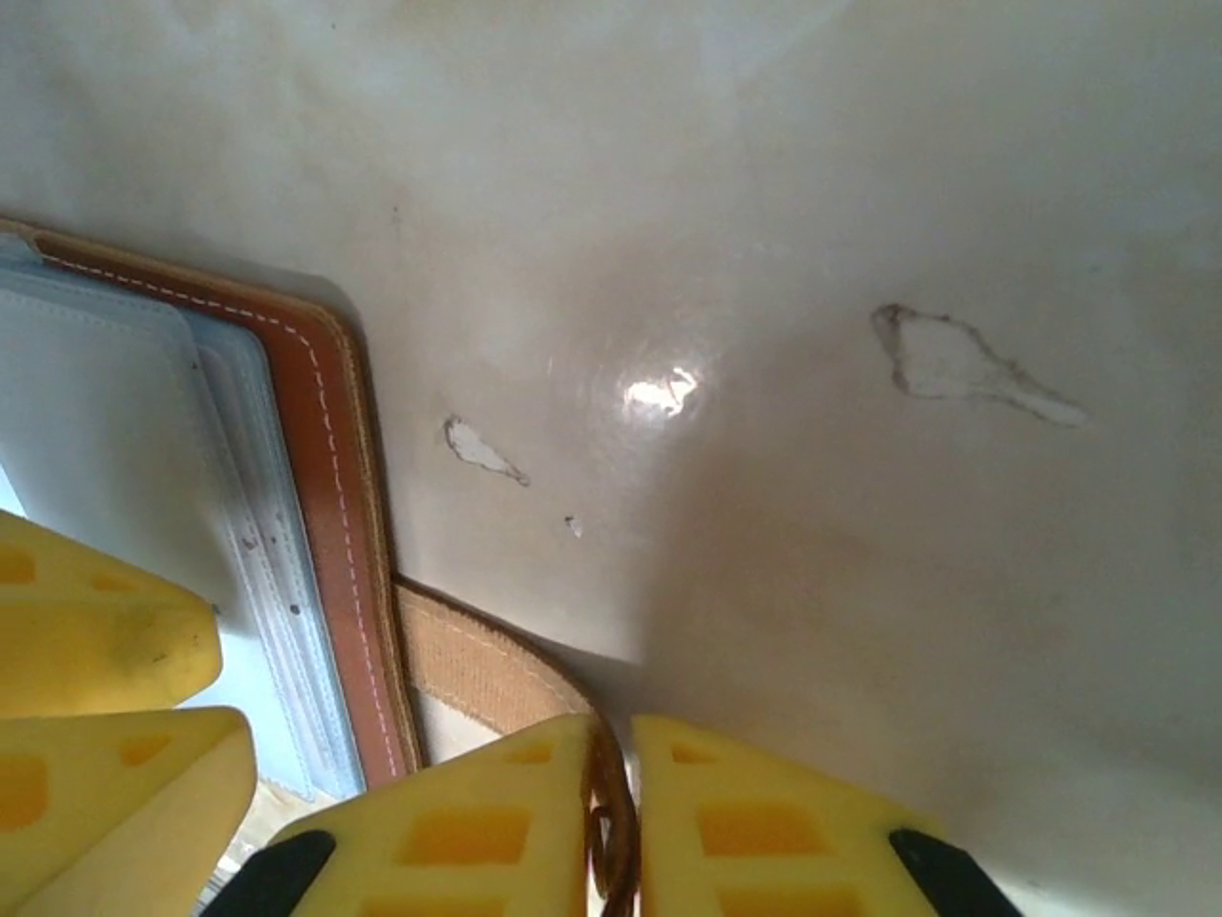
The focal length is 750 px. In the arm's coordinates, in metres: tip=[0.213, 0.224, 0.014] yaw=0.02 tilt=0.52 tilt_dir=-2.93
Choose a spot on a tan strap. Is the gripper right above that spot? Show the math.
Tan strap: pixel (499, 679)
Where the gripper would land: (639, 716)
Offset right in the image ≈ -0.021 m
Offset up in the image ≈ -0.003 m
Image right, in the arm's axes = (cos(yaw), sin(yaw)) = (cos(0.02), sin(0.02)) = (1.000, 0.020)
Image up, in the arm's axes = (-sin(yaw), cos(yaw)) = (-0.020, 1.000)
Move = offset right · image right + offset up · image up = -0.021 · (1.000, 0.020) + (-0.003) · (-0.020, 1.000) = (-0.021, -0.003) m
Target = tip + move = (0.213, 0.224) + (-0.021, -0.003) = (0.192, 0.221) m
Distance to move = √((-0.021)² + (-0.003)²) = 0.021 m
Lined up (within 0.02 m)? 0.021 ≥ 0.02, so no
